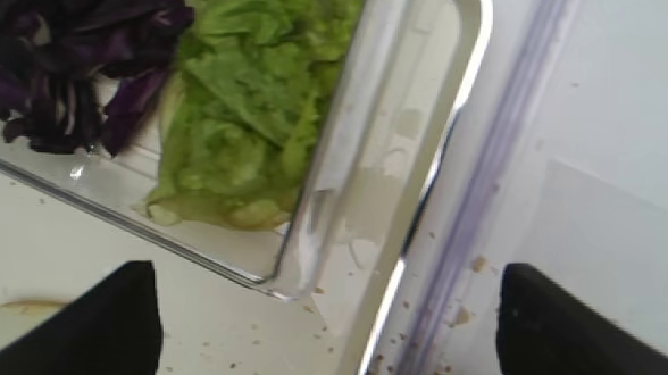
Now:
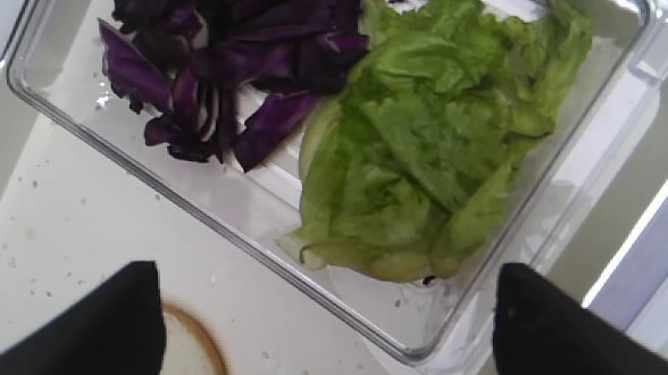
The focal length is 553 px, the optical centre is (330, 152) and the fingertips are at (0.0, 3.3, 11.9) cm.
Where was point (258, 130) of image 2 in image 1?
[115, 114]
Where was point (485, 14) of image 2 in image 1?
out of view
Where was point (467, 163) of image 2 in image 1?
[291, 101]
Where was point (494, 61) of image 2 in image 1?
[304, 8]
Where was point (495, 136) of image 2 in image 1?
[302, 68]
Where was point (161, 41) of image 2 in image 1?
[8, 45]
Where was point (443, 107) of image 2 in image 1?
[260, 54]
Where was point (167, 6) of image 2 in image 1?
[8, 13]
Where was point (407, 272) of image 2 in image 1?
[267, 218]
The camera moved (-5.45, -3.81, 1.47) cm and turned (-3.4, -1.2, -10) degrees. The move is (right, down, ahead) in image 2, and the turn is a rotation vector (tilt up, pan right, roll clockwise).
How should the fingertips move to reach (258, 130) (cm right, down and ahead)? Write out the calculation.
Match in image 1: (115, 114)
Lens distortion: small
Corrected for the turn = (115, 114) rotated by (3.4, 1.2, 10) degrees = (139, 46)
Shift in x = 139 − 258 = -119 px
Pixels from centre = 139 − 330 = -191 px
Depth = (focal length × move right − pixels from centre × move ahead) / shift = (553 × (-5.45) − (-191) × 1.47) / (-119) = (-3013.85 − (-280.77)) / (-119) = -2733.08 / (-119) = 23.0 cm
Right of the camera = (x − centre x) × depth / focal length = (258 − 330) × 23.0 / 553 = -3.0 cm
Down from the camera = (y − centre y) × depth / focal length = (130 − 152) × 23.0 / 553 = -0.9 cm
Offset = (right, down, depth) − fingertips = (-3.0, -0.9, 23.0) − (0.0, 3.3, 11.9) = (-3.0, -4.2, 11.1) cm
Is that point where the fingertips would close? no
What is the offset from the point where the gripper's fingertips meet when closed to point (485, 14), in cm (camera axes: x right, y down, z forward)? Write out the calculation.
Match in image 1: out of view, so can't triangulate
Estimated depth ≈ 20.8 cm
Right of the camera = (x − centre x) × depth / focal length = (485 − 330) × 20.8 / 553 = 5.8 cm
Down from the camera = (y − centre y) × depth / focal length = (14 − 152) × 20.8 / 553 = -5.2 cm
Offset = (right, down, depth) − fingertips = (5.8, -5.2, 20.8) − (0.0, 3.3, 11.9) = (5.8, -8.5, 8.9) cm
Is that point where the fingertips would close? no
